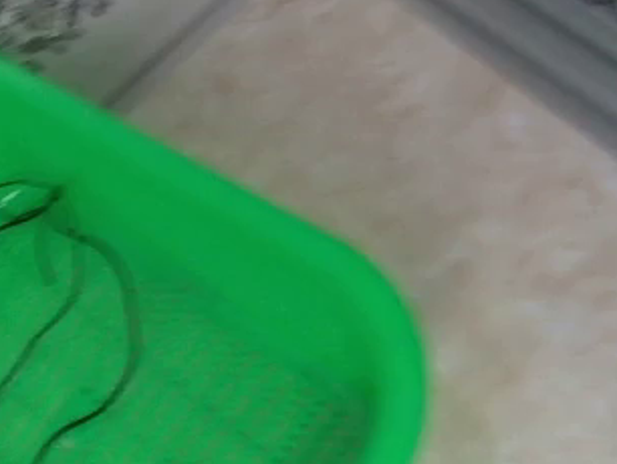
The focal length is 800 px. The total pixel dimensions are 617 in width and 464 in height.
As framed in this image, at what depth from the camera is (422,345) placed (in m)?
0.270

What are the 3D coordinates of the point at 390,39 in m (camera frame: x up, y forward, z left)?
(0.106, 0.460, -0.044)

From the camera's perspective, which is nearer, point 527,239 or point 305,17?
point 527,239

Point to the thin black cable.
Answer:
(41, 366)

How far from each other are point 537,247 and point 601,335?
0.050 meters

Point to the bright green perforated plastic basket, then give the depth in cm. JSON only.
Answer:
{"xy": [382, 343], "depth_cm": 27.3}

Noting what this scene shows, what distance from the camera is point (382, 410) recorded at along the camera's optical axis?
0.868ft

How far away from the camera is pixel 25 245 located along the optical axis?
0.477 metres

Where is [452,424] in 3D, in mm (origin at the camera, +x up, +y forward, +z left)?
(-85, 349, -63)

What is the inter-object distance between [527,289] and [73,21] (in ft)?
1.039

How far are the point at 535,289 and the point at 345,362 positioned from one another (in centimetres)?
9.2

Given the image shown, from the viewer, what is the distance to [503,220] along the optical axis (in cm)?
38.6

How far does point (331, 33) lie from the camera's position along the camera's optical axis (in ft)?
1.569

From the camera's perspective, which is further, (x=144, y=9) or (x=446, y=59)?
(x=144, y=9)

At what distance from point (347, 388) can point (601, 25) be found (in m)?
0.234

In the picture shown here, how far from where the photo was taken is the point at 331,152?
0.438 meters

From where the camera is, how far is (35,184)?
1.580 ft

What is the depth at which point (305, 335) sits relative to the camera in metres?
0.364
